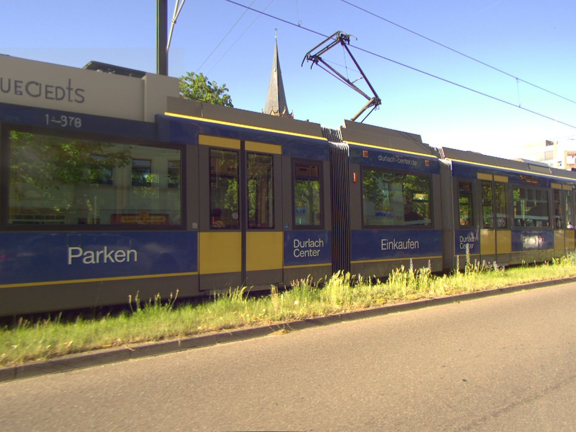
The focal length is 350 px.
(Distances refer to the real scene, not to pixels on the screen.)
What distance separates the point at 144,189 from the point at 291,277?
286 cm

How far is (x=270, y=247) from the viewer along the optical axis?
6136mm

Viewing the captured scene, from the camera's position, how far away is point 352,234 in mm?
7215

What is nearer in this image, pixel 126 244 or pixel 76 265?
pixel 76 265

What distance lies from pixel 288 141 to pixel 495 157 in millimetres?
7505

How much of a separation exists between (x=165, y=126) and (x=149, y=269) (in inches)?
79.9

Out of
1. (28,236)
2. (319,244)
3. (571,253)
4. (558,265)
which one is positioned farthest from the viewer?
(571,253)

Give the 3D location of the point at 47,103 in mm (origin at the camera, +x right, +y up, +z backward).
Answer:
(-3088, 1387, -4389)

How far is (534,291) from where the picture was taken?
7724 mm

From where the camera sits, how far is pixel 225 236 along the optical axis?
5.70 metres

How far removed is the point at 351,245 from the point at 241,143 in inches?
117

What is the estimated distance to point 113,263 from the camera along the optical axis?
472 centimetres

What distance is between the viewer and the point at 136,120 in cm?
495

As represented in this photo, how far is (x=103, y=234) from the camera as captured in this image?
467cm

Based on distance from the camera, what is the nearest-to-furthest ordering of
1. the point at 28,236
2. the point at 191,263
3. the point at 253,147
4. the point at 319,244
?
the point at 28,236 < the point at 191,263 < the point at 253,147 < the point at 319,244

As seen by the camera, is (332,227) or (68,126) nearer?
(68,126)

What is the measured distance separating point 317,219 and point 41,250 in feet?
14.5

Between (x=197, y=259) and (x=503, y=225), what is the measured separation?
9.11 m

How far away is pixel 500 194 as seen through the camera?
412 inches

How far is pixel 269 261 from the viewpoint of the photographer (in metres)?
6.12

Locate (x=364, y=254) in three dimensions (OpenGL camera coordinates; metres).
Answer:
(1.57, -0.76, -7.40)

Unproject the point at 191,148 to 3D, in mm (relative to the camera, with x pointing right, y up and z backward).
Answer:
(-2097, 1406, -7601)

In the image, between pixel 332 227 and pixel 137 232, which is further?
pixel 332 227
